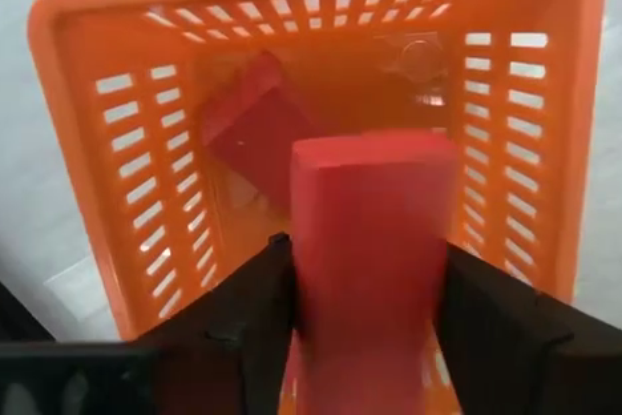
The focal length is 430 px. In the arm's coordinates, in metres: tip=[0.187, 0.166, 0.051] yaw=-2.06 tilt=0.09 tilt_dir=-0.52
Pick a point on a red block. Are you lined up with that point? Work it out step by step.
Red block: at (372, 242)
Going straight down, the gripper lands at: (362, 254)
Gap right in the image ≈ 0.000 m
Gap up in the image ≈ 0.016 m
Image right, in the arm's axes = (cos(yaw), sin(yaw)) = (cos(-2.06), sin(-2.06)) = (-0.470, -0.883)
Image up, in the arm's axes = (-sin(yaw), cos(yaw)) = (0.883, -0.470)
Move = gap right × image right + gap up × image up = 0.000 × (-0.470, -0.883) + 0.016 × (0.883, -0.470) = (0.014, -0.008) m
New position = tip + move = (0.187, 0.166) + (0.014, -0.008) = (0.201, 0.158) m
Length of the move = √(0.014² + (-0.008)²) = 0.016 m
Lined up (within 0.02 m)? 0.016 < 0.02, so yes
